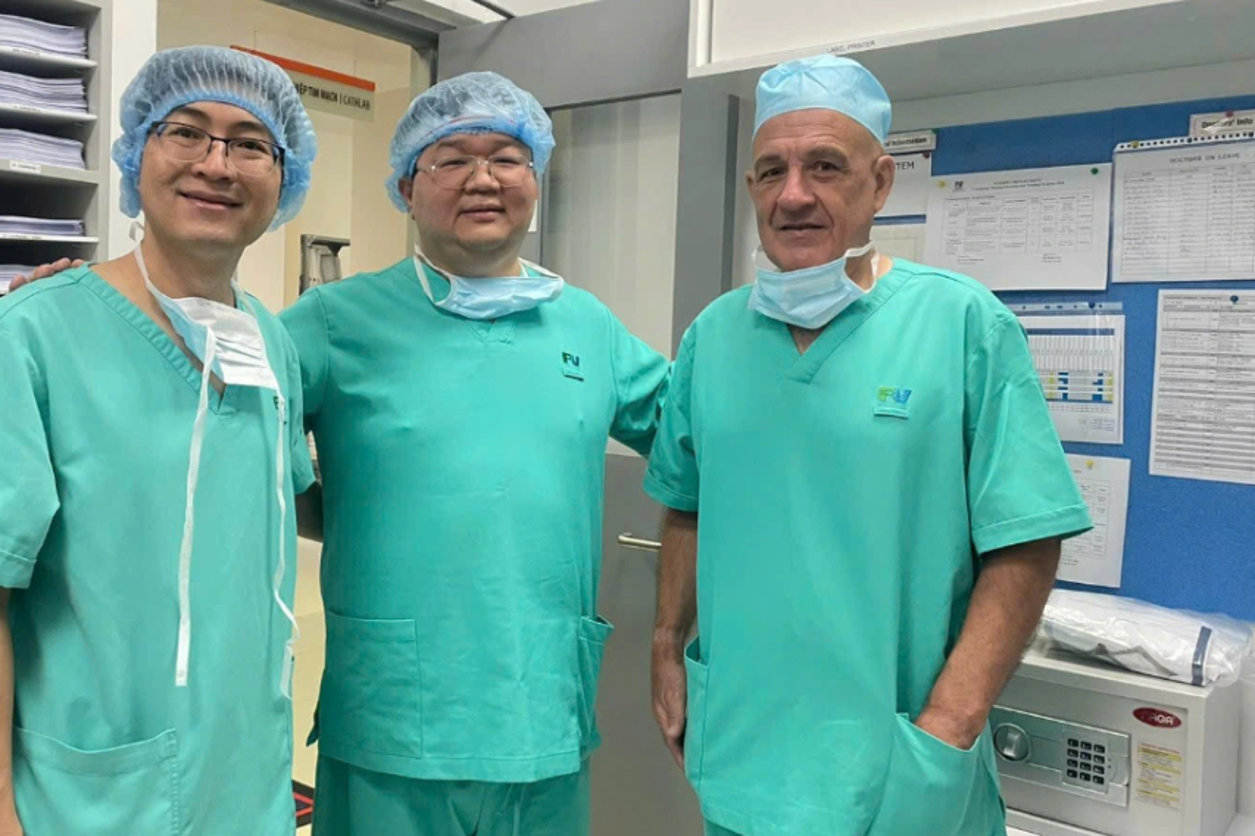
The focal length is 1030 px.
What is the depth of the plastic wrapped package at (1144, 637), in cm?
143.9
